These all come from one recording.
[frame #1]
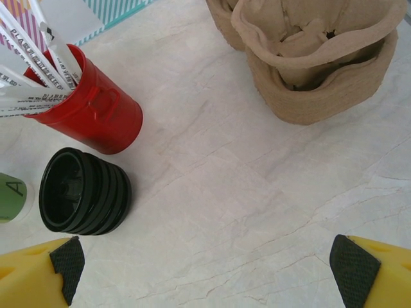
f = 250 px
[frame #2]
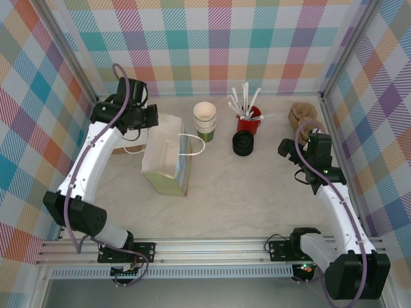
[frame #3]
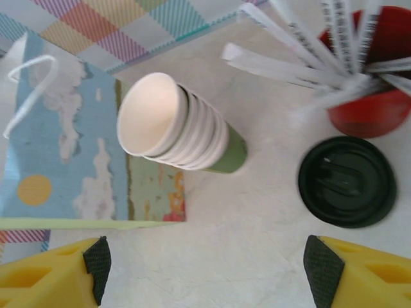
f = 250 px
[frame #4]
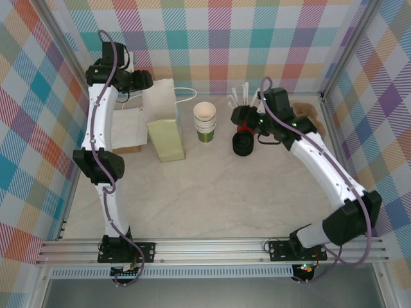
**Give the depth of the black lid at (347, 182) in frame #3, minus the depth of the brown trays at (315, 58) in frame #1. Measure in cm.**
9.9 centimeters.

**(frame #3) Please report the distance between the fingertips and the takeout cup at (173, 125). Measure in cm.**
15.6 centimeters.

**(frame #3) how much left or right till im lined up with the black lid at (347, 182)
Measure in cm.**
Right by 14.8 centimeters.

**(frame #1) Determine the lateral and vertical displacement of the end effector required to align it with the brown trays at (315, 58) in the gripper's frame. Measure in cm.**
Right by 7.1 centimeters; up by 5.7 centimeters.

